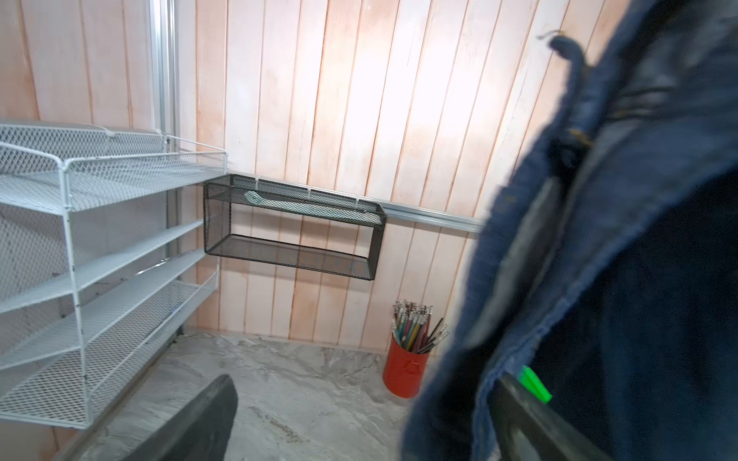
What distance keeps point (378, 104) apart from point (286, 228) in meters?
0.333

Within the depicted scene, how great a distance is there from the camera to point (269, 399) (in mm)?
517

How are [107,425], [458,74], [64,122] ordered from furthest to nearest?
[458,74]
[107,425]
[64,122]

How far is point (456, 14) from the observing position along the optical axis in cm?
51.8

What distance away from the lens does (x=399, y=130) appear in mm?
572

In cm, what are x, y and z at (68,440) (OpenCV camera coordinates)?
(-46.7, 30.4, 40.8)

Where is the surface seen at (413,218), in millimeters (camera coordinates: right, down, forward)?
(122, -39, 625)

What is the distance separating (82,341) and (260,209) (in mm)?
361

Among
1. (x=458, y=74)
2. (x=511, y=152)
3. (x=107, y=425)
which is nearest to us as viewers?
(x=107, y=425)

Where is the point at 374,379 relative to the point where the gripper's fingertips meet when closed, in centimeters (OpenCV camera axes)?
(2.8, 26.6, 51.2)

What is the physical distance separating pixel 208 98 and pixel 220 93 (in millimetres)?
25

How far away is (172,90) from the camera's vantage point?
498 millimetres

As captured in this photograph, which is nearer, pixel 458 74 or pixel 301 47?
pixel 301 47

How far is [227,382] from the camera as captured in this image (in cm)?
8.9

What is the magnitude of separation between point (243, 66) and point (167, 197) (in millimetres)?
295

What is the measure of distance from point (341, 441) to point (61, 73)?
27.84 inches

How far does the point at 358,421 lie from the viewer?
1.671ft

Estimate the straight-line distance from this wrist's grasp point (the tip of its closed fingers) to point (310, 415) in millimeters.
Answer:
501

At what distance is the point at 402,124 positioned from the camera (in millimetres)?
569

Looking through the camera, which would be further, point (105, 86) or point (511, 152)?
point (511, 152)

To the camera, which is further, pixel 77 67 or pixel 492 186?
pixel 492 186

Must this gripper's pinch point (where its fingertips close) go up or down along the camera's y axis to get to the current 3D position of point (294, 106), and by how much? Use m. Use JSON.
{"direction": "up", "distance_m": 0.300}

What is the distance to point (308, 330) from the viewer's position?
0.695 m

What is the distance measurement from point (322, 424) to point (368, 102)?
61.0cm

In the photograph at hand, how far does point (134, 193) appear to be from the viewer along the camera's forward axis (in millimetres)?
309

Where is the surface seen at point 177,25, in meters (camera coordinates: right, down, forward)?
(-0.339, -0.362, 0.474)

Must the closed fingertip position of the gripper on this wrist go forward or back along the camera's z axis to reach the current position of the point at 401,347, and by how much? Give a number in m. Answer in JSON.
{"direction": "forward", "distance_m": 0.461}
